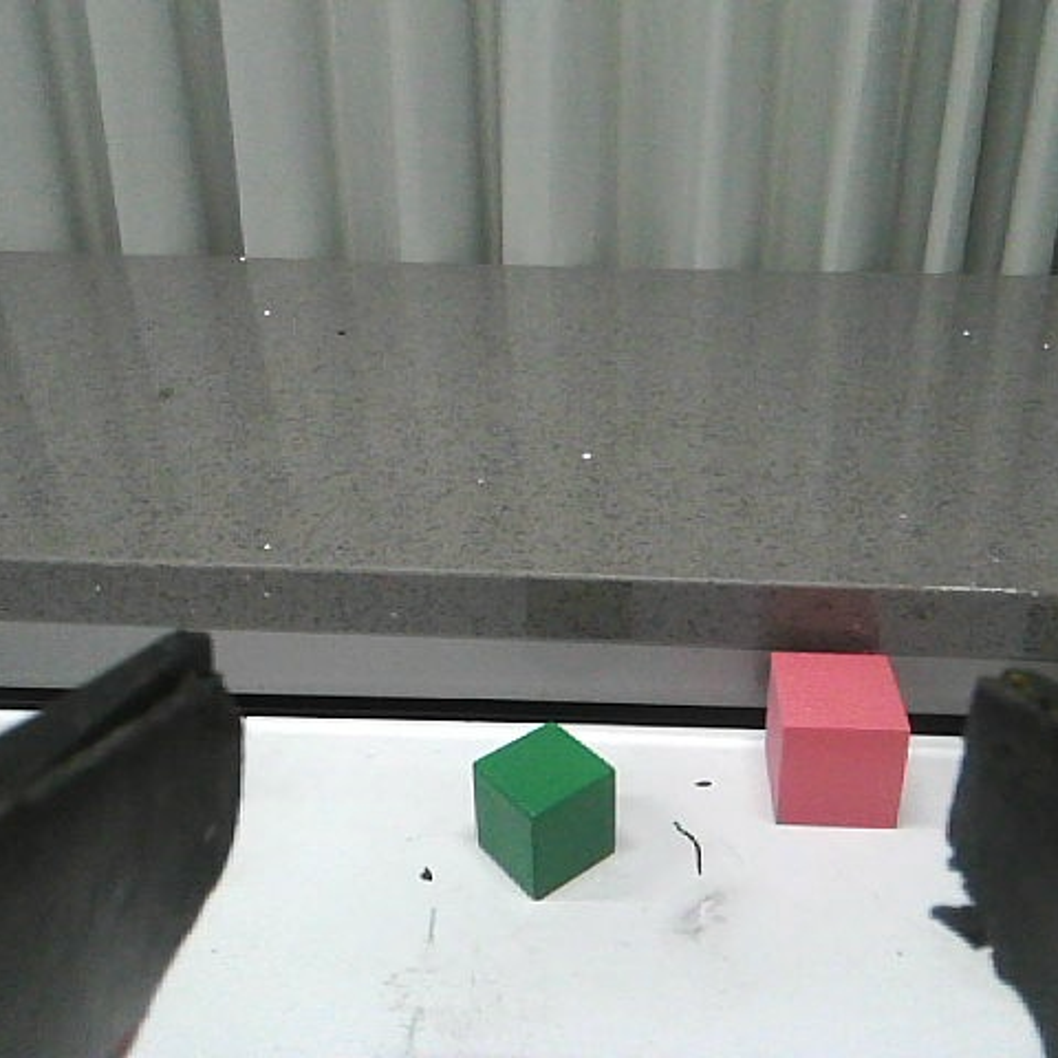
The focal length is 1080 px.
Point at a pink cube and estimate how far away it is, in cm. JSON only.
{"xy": [834, 728], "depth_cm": 50.4}
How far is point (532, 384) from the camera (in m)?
0.815
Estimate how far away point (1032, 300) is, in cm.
103.4
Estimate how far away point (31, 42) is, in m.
1.077
